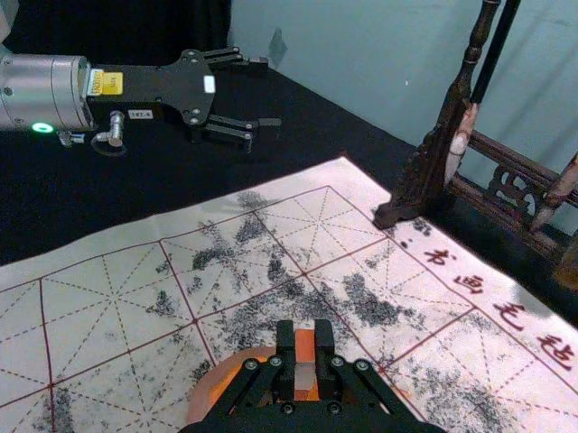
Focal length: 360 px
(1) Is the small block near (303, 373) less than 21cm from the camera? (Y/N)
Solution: Y
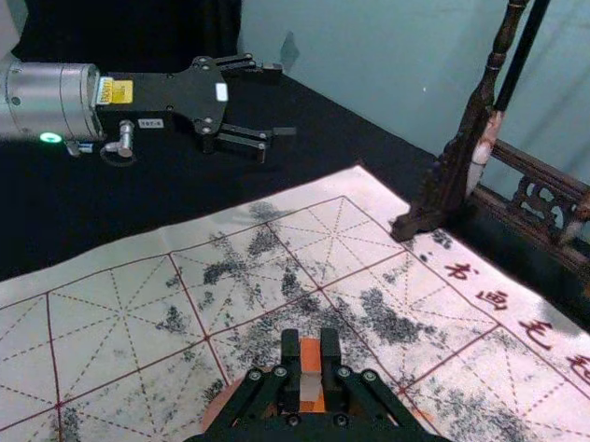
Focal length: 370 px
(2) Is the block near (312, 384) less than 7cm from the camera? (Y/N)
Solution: N
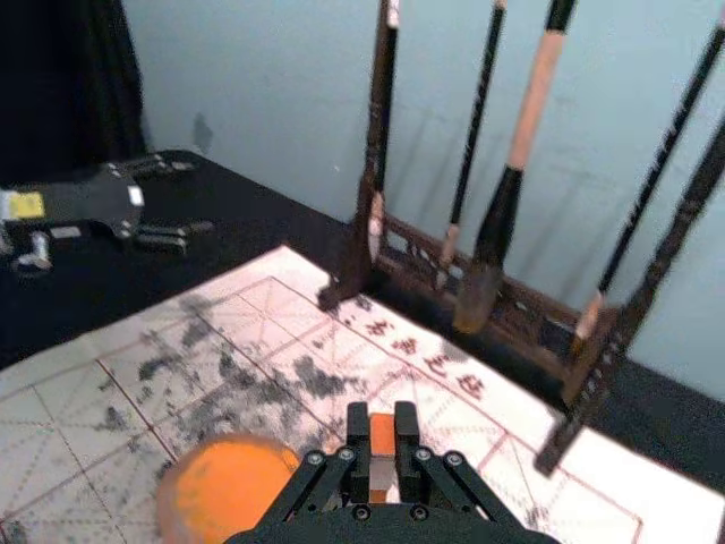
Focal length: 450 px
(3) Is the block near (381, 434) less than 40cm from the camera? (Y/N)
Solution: Y
